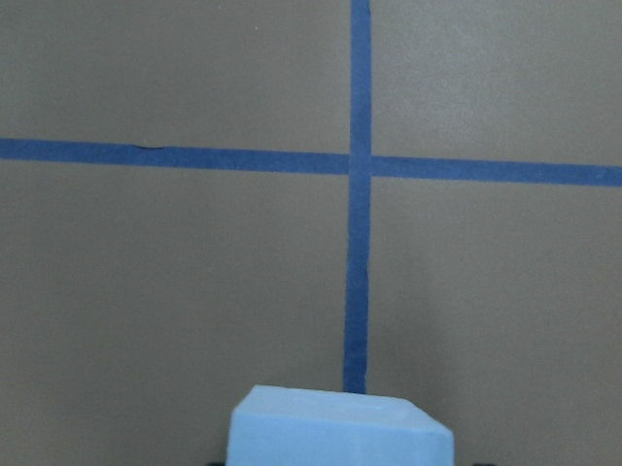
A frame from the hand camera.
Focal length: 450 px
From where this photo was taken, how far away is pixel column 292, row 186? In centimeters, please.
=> From the viewpoint of this photo, pixel column 292, row 186 is 20.5 cm away.
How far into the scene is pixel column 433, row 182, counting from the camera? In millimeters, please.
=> The estimated depth of pixel column 433, row 182 from the camera is 206 mm.
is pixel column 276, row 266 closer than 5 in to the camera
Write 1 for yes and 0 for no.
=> 0
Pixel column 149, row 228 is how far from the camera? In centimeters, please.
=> Pixel column 149, row 228 is at a depth of 19.9 cm.
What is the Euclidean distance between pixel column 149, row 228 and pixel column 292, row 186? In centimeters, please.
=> The distance from pixel column 149, row 228 to pixel column 292, row 186 is 6.6 cm.
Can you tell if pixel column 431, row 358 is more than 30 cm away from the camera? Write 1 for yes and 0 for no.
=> 0
